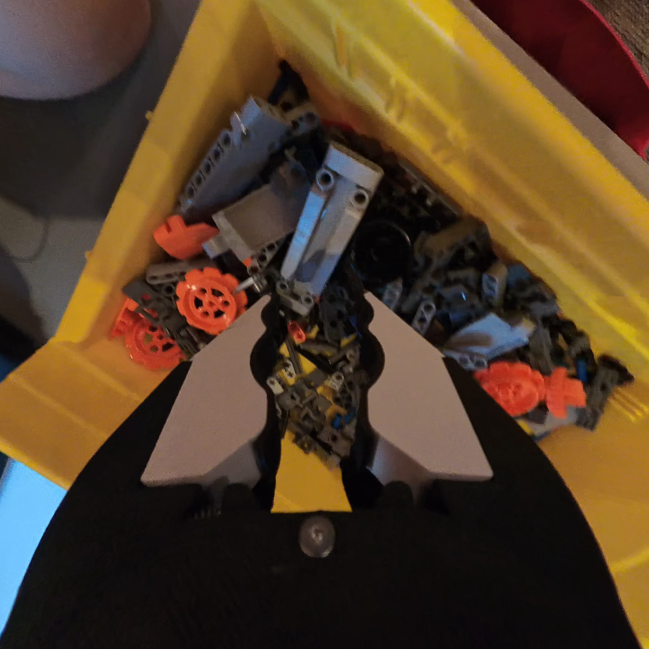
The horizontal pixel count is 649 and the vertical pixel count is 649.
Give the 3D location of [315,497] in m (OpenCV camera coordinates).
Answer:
(-0.006, 0.117, 0.208)

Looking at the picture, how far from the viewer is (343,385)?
206 millimetres

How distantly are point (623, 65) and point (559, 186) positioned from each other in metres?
0.677

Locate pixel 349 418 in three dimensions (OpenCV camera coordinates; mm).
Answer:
(18, 66, 216)

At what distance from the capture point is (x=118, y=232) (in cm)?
14.6

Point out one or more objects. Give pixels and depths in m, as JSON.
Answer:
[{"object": "black wheel", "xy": [382, 250], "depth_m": 0.146}, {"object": "light grey block", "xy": [332, 218], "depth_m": 0.137}, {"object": "yellow bin", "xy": [411, 87], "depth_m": 0.092}]

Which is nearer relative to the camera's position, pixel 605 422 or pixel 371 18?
pixel 371 18

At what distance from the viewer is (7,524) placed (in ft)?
1.080

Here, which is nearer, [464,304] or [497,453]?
[497,453]

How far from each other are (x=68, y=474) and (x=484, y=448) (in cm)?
17.3

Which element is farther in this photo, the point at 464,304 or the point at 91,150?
the point at 91,150

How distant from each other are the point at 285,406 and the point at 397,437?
156 mm

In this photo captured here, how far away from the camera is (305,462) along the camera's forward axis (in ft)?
0.728

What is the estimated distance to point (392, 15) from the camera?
7.3cm

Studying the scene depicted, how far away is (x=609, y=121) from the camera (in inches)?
22.74

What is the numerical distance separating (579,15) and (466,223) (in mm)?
625

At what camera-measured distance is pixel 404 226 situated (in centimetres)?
13.7

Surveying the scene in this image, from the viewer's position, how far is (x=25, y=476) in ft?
0.974
